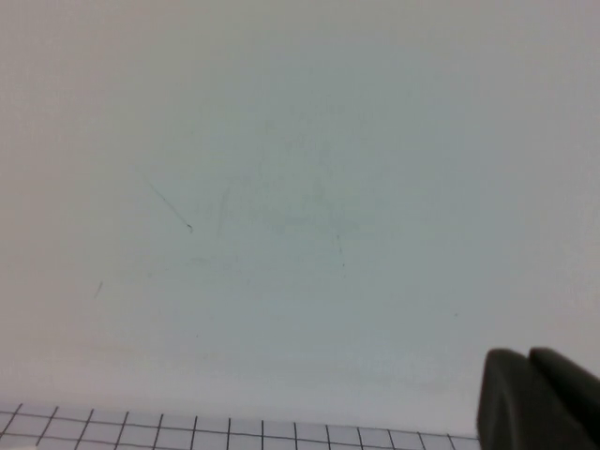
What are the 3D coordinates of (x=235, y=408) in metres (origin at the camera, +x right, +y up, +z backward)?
(-0.092, -0.252, -0.841)

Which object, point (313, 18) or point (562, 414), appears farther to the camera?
point (313, 18)

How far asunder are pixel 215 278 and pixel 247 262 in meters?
0.050

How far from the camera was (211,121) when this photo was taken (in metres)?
0.692

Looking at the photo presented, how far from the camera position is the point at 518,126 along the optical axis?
0.730 meters

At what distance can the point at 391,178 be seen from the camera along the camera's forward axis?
739mm

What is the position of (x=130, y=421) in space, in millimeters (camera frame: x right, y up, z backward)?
(-234, -258, -802)

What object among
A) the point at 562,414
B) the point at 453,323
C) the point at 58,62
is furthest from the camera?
the point at 453,323

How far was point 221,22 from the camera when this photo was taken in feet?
2.153

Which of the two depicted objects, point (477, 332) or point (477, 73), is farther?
point (477, 332)

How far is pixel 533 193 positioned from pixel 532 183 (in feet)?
0.050

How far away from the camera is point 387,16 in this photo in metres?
0.669

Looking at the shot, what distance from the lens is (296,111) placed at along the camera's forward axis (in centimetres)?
69.7

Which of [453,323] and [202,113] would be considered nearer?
[202,113]

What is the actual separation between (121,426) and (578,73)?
75.7 cm

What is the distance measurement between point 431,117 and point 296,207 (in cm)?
20.4

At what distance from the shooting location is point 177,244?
0.742 m

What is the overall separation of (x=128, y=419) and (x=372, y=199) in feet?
1.503

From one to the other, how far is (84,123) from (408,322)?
0.505 meters

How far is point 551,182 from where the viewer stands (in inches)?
30.00

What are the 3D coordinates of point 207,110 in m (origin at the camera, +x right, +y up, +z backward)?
(-0.109, 0.153, -0.687)

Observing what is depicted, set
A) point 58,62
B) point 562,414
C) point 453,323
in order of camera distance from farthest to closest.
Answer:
1. point 453,323
2. point 58,62
3. point 562,414

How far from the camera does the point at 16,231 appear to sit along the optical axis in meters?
0.717
